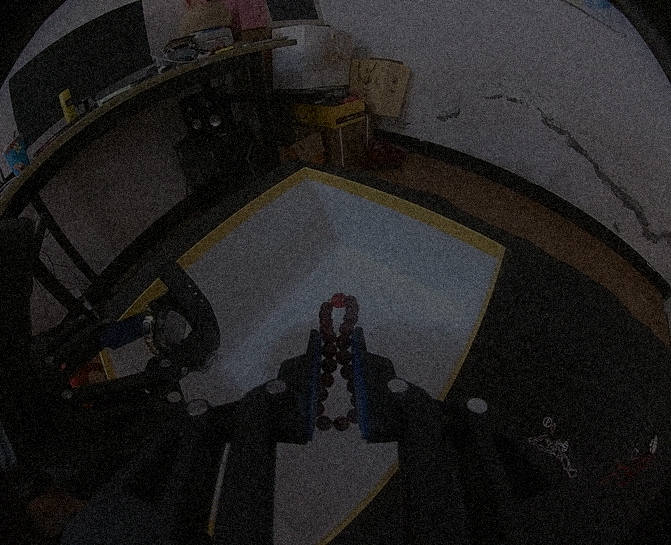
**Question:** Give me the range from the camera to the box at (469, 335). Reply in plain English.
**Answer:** 15.4 cm or so.

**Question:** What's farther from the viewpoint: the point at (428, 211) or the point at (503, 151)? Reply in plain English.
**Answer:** I'd go with the point at (503, 151).

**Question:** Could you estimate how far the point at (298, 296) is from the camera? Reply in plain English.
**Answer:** Somewhere near 30.8 cm.

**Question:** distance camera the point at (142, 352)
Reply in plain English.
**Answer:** Looks like 20.3 cm.

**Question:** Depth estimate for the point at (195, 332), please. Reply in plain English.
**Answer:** Roughly 15.2 cm from the viewpoint.

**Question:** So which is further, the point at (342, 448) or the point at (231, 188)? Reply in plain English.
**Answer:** The point at (231, 188) is farther.

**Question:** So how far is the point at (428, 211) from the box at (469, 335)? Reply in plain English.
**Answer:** approx 12.3 cm

